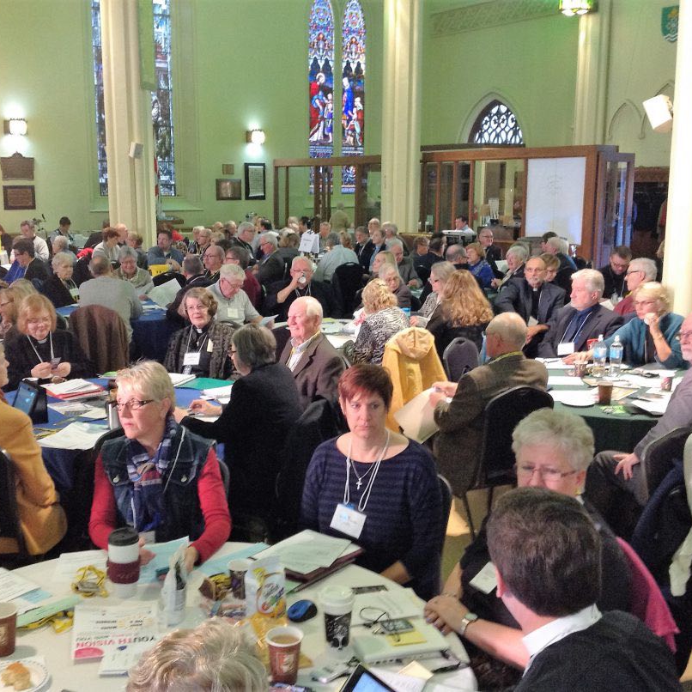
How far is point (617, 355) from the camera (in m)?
5.52
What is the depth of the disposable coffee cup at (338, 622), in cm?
217.4
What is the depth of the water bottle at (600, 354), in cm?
552.0
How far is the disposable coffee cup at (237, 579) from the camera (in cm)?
243.4
